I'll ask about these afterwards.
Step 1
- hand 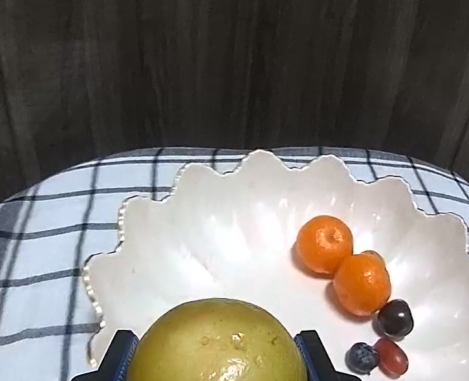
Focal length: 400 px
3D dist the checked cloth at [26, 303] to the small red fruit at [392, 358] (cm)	26.6
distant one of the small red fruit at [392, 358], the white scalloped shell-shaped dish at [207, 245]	white scalloped shell-shaped dish
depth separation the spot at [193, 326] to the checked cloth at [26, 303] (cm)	17.5
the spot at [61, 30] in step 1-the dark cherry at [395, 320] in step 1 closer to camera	dark cherry at [395, 320] in step 1
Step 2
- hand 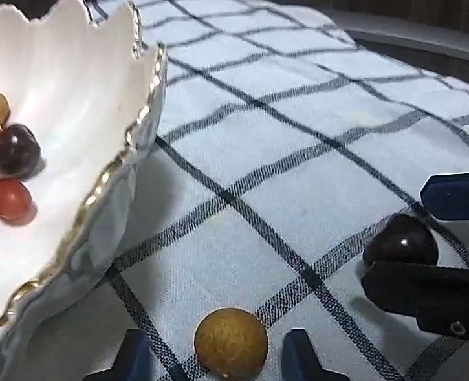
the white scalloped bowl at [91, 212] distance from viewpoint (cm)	8.2
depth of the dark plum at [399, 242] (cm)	12.8
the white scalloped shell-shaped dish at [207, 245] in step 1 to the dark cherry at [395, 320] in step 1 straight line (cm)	15.2
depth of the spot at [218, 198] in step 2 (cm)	17.5
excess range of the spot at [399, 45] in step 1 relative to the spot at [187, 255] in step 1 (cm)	22.4
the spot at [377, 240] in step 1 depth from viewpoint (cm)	32.3
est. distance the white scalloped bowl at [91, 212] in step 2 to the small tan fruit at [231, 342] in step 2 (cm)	5.7
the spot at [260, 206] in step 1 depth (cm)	33.0
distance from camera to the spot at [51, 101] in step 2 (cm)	21.6
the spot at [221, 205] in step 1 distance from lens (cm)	31.6
